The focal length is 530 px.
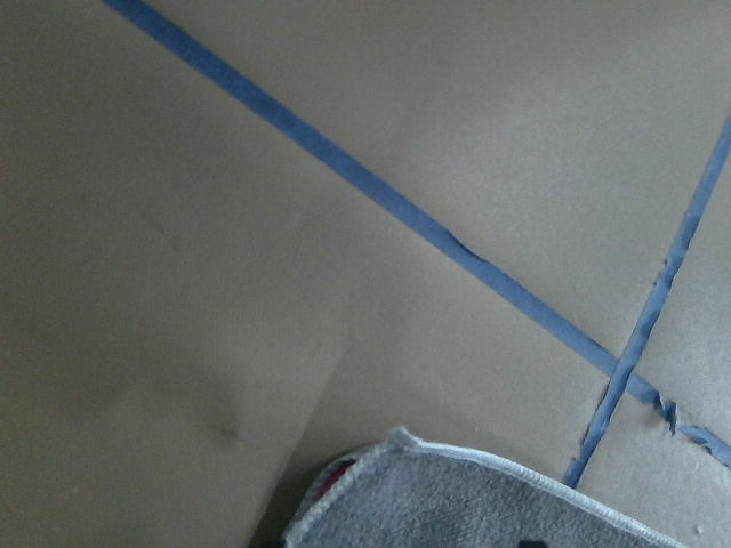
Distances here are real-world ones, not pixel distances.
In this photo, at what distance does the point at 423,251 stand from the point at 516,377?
72mm

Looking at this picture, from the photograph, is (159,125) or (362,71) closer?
(159,125)

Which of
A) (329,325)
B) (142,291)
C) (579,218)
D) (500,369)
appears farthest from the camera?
(579,218)

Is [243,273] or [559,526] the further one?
[559,526]

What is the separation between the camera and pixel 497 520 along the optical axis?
223 millimetres

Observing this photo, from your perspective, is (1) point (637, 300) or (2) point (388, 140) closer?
(2) point (388, 140)

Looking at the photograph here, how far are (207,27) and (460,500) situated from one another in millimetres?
216

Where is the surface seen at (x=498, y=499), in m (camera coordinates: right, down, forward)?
(0.056, 0.094, 0.224)

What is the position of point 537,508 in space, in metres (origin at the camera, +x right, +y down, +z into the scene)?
(0.074, 0.100, 0.230)

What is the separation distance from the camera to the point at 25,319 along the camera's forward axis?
0.597 feet

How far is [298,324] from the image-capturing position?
21.1 cm

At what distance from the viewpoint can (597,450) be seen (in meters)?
0.252

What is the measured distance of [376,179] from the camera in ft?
0.743

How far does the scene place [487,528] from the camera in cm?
22.1

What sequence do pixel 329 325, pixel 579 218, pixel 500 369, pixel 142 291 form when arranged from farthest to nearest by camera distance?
pixel 579 218 → pixel 500 369 → pixel 329 325 → pixel 142 291

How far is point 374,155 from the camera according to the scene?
0.746 ft

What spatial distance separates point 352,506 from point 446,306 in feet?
0.295

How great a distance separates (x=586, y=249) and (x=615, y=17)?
12.6 cm

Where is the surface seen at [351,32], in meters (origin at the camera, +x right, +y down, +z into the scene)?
(-0.006, -0.105, 0.229)

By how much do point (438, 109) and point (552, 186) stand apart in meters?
0.068

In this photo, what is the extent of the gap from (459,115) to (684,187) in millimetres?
135

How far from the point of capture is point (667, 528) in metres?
0.261

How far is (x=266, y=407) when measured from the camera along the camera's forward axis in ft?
0.672
